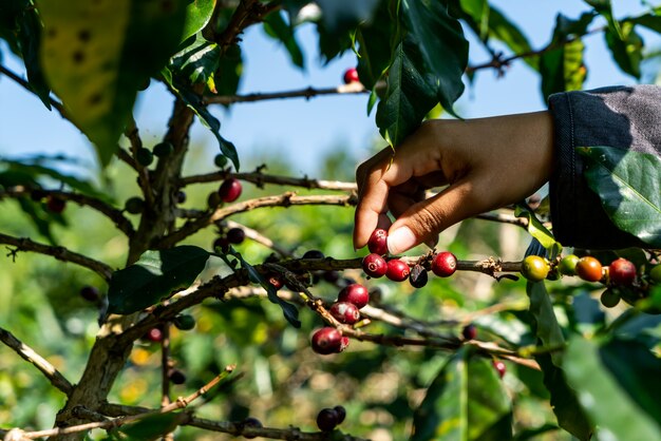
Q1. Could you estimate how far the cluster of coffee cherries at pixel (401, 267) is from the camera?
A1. 60.6 cm.

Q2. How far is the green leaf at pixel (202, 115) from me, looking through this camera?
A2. 61.0 cm.

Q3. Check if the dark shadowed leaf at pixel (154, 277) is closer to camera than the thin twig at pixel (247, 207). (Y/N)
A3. Y.

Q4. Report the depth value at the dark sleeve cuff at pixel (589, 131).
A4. 62.2 cm.

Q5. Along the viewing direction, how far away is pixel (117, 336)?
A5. 69.5 cm.

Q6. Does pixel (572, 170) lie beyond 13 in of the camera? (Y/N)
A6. Y.

